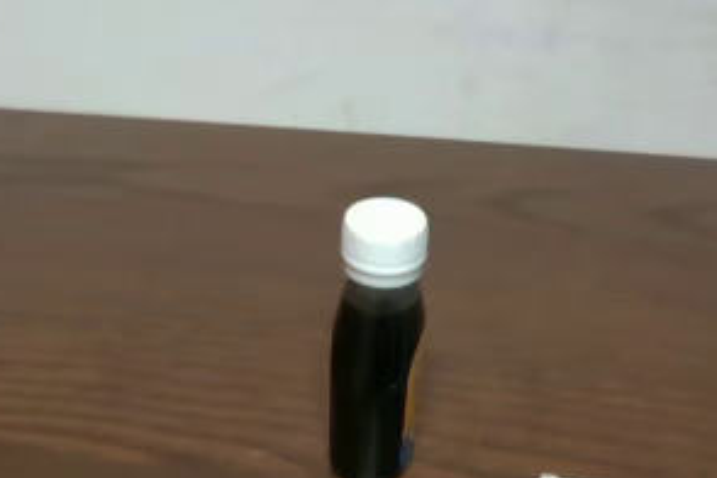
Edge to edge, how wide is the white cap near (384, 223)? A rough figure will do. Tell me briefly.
Around 3 cm across.
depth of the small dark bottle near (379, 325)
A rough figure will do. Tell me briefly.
Depth: 28 cm.
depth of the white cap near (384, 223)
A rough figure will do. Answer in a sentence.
It's roughly 27 cm from the lens.
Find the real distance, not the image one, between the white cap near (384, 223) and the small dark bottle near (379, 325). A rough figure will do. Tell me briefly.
Close to 4 cm.
